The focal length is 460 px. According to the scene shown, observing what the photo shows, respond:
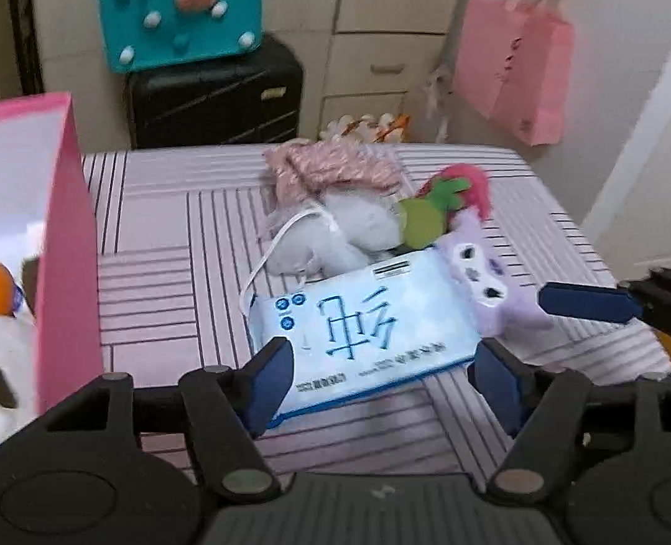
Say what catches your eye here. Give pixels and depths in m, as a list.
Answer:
- pink box (64,253): 0.198 m
- blue tissue pack (369,330): 0.258 m
- striped table (152,290): 0.292 m

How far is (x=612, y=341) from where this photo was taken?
1.034 feet

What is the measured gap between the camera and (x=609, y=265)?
3.299 feet

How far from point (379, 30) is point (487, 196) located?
91.7 cm

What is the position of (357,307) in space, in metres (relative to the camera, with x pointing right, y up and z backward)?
(0.013, -0.020, -0.264)

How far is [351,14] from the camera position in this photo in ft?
3.307

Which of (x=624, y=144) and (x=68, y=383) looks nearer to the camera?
(x=68, y=383)

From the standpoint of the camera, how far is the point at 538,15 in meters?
0.769

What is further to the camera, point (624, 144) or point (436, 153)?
point (624, 144)

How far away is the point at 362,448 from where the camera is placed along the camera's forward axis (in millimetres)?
242

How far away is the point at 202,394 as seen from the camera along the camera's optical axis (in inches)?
3.72

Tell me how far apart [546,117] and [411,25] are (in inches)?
19.34

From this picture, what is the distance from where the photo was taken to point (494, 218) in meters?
0.394

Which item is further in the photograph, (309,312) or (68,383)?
(309,312)

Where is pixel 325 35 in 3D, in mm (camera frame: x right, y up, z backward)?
(-34, 575, -1030)

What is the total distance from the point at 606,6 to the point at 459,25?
0.503 m

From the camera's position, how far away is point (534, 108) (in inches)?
32.03

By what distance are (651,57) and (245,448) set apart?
857 millimetres
